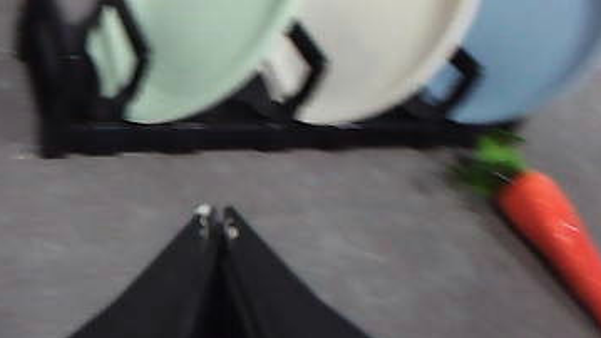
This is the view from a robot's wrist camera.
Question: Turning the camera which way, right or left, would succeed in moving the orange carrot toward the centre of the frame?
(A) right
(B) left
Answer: (A)

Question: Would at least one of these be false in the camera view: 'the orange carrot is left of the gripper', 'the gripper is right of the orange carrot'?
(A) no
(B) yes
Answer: (B)

